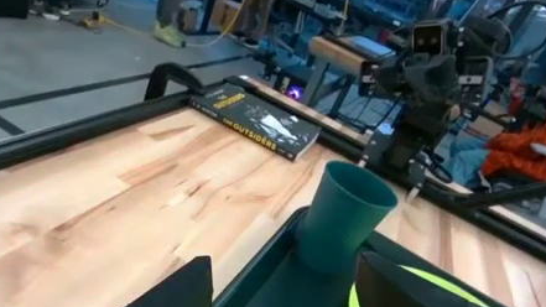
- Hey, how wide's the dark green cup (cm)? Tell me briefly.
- The dark green cup measures 6.6 cm across.
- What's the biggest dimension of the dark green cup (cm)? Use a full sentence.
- At its longest, the dark green cup measures roughly 11.8 cm.
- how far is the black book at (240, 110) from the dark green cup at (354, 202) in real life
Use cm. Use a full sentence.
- The actual distance between the dark green cup at (354, 202) and the black book at (240, 110) is close to 39.5 cm.
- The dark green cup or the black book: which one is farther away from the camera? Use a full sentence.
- Of the dark green cup and the black book, the one sitting further away is the black book.
